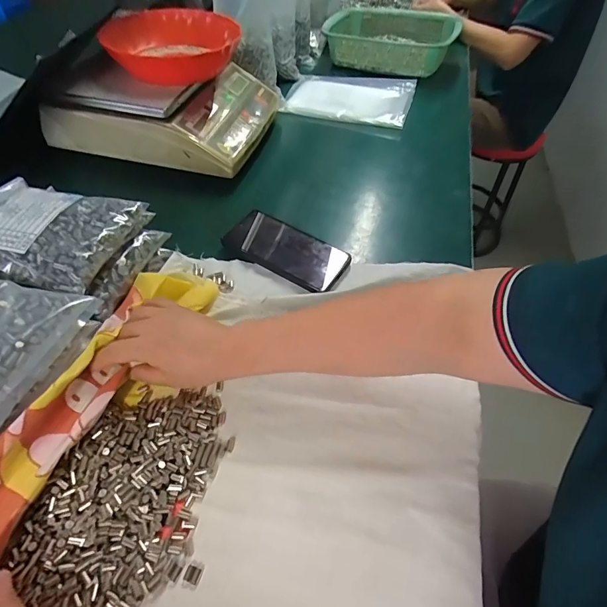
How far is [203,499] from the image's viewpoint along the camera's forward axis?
0.328m

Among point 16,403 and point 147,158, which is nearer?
point 16,403

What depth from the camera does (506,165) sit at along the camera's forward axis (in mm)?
1385

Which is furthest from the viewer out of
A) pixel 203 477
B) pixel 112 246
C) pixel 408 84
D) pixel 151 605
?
pixel 408 84

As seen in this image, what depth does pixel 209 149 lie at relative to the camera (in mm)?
580

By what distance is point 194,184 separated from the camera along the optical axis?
624 millimetres

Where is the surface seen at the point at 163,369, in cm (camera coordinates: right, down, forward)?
(-12.8, 6.0, 35.6)

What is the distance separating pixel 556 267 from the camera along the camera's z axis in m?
0.273

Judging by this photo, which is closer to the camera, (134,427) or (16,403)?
(16,403)

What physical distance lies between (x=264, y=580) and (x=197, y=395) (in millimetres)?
168

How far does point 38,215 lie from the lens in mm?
397

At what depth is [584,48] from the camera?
3.403 ft

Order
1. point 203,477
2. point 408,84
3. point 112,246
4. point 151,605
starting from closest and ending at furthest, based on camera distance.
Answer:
point 151,605, point 203,477, point 112,246, point 408,84

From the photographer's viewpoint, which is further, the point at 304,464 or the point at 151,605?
the point at 304,464

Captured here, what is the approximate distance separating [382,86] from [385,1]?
1.444 ft

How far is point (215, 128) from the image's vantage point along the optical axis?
601mm

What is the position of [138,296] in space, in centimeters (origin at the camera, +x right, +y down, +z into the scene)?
(-17.9, -0.8, 42.4)

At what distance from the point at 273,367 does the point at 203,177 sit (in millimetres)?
383

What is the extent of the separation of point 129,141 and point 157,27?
22.7 centimetres

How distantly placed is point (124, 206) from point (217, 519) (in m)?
0.336

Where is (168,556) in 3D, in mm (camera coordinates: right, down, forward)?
(-105, 197, 303)

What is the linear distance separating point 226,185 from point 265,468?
0.433m

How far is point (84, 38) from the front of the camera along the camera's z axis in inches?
27.65
